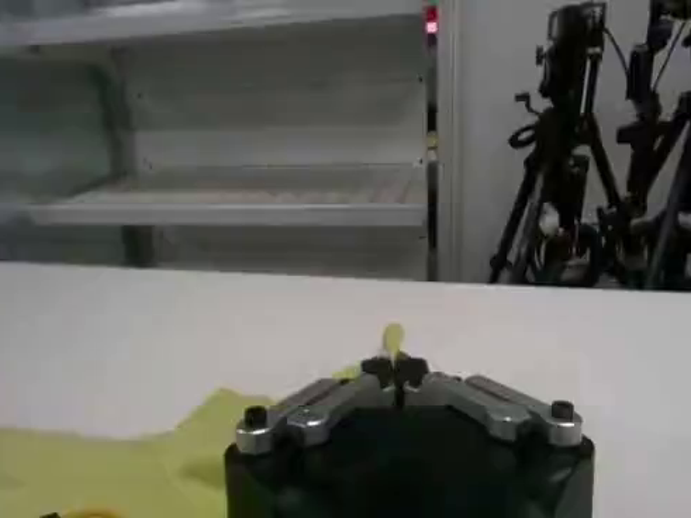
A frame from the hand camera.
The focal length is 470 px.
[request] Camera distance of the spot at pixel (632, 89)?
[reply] 81.0cm
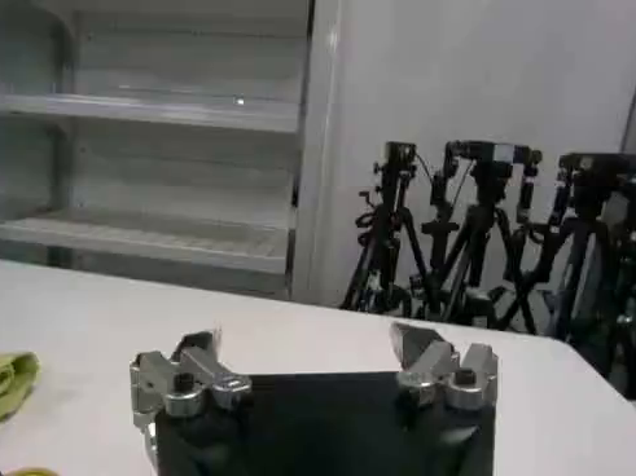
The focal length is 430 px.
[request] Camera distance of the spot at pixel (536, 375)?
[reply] 50.3cm
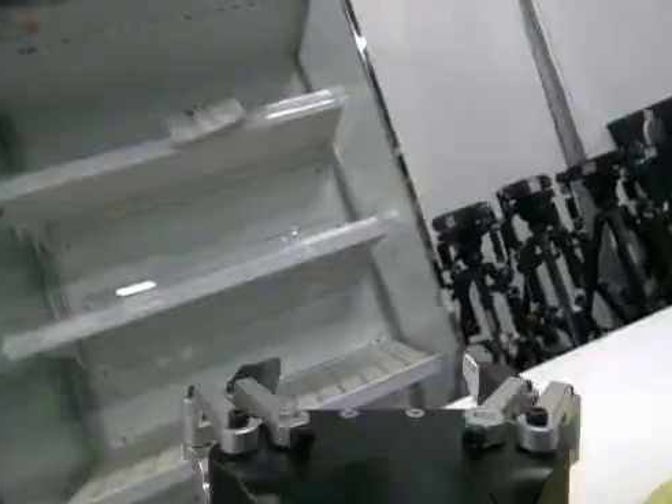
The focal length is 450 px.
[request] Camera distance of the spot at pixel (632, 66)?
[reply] 203.1cm
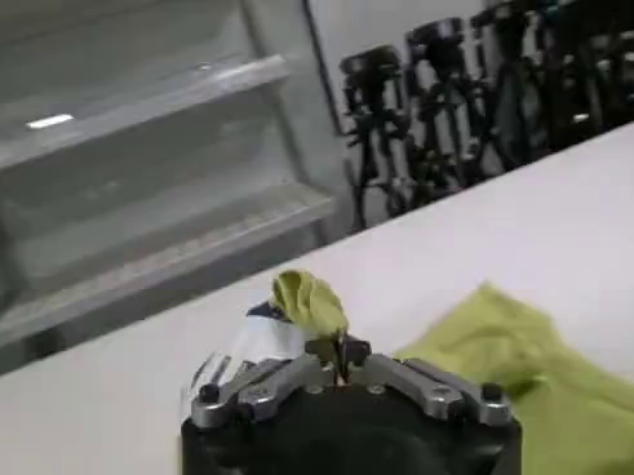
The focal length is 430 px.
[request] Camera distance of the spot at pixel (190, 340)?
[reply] 51.0cm
